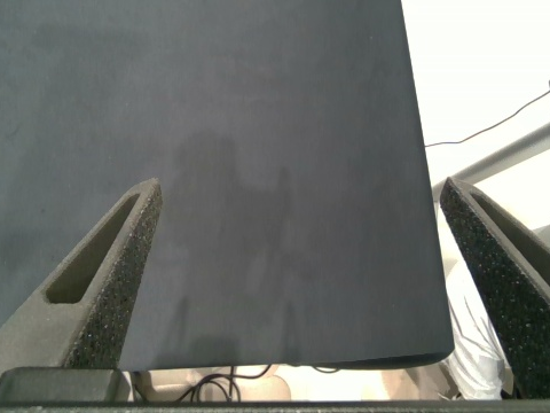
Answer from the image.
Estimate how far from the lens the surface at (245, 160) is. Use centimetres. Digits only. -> 39.2
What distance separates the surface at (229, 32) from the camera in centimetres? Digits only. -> 43.2
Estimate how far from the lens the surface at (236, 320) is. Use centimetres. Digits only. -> 34.6
